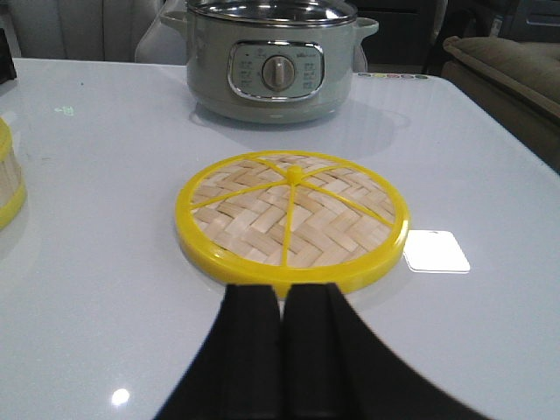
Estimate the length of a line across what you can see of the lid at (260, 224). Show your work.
Actual span ≈ 20.9 cm
Edges: (177, 229), (409, 216)
Span in pixels = sqrt((409 - 177)^2 + (229 - 216)^2) = 232 px
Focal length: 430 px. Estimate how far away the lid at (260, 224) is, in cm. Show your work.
Distance from the camera = focal length * actual span / span in pixels = 430 * 20.9 / 232 = 38.7 cm
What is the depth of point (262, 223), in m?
0.36
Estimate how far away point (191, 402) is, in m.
0.07
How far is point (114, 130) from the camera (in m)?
0.57
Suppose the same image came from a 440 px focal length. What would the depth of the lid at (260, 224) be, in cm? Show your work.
Distance from the camera = focal length * actual span / span in pixels = 440 * 20.9 / 232 = 39.6 cm
